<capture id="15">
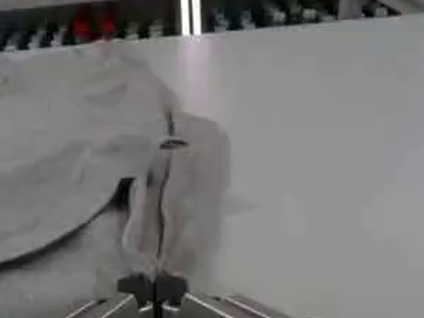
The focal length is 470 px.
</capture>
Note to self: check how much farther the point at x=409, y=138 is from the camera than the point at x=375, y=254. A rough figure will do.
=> About 11 cm.
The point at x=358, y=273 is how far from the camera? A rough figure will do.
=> About 25 cm.
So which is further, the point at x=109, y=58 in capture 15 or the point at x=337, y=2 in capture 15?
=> The point at x=337, y=2 in capture 15.
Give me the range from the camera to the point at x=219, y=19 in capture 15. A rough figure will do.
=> About 139 cm.
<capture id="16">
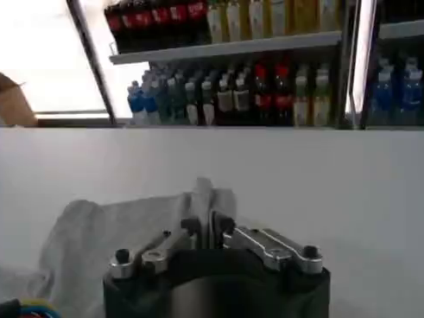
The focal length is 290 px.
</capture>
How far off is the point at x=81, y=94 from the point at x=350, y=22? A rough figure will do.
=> About 208 cm.
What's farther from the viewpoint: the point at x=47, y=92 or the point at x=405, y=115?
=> The point at x=47, y=92.
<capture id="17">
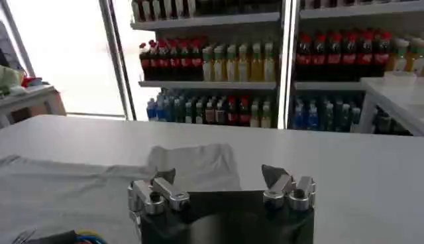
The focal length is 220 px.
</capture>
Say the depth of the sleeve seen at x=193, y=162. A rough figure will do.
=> About 45 cm.
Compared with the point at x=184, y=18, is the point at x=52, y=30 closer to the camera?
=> No.
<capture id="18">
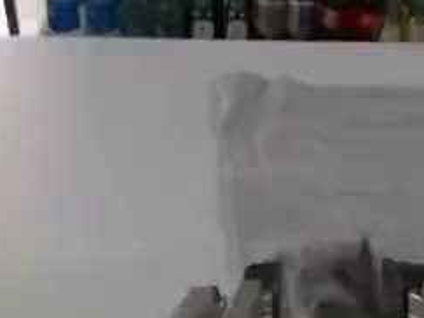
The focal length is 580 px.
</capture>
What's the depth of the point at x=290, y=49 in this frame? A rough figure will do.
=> About 49 cm.
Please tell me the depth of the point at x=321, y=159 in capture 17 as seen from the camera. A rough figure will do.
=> About 43 cm.
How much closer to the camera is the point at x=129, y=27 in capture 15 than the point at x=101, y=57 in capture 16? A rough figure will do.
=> 60 cm.
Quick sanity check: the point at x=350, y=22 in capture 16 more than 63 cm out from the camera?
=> Yes.
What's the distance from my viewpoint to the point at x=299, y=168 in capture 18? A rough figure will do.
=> About 35 cm.
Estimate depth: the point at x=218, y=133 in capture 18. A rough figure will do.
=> About 39 cm.
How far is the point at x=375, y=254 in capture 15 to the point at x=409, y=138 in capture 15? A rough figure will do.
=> About 14 cm.
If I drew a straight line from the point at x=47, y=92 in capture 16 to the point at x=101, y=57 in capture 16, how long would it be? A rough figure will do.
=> About 78 cm.
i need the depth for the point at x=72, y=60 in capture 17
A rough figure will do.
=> About 237 cm.
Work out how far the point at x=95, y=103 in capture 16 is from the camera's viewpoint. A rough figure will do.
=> About 230 cm.
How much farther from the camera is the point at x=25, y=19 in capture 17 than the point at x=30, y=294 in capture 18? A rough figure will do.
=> 205 cm.
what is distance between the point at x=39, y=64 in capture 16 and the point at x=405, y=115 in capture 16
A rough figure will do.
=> About 248 cm.
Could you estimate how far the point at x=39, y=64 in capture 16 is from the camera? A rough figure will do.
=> About 225 cm.
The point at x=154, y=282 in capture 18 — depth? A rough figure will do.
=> About 29 cm.
